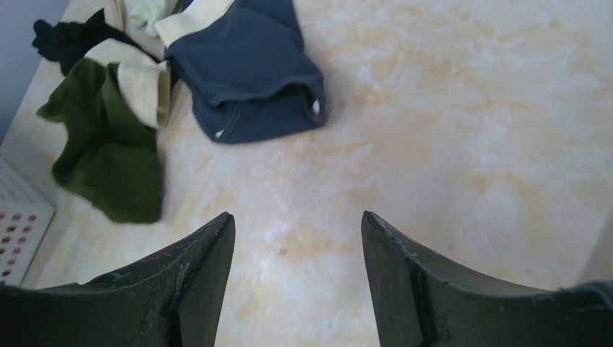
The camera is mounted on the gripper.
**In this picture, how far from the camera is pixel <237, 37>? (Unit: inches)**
12.1 in

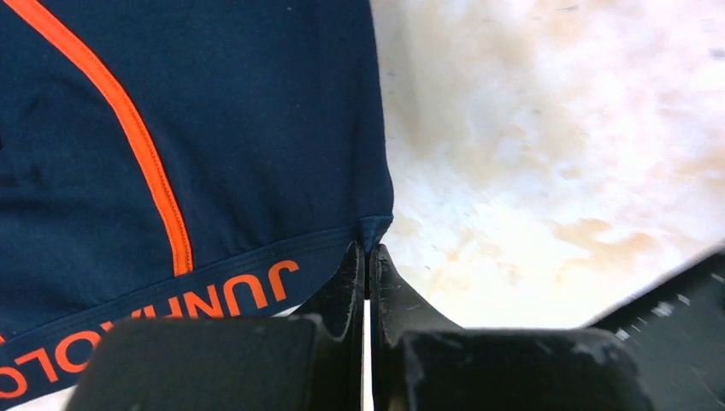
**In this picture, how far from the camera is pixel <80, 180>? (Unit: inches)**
6.5 in

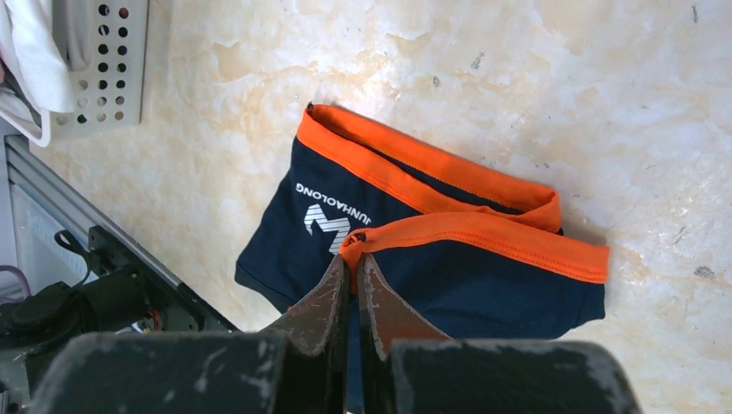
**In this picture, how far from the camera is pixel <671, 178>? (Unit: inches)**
6.9 in

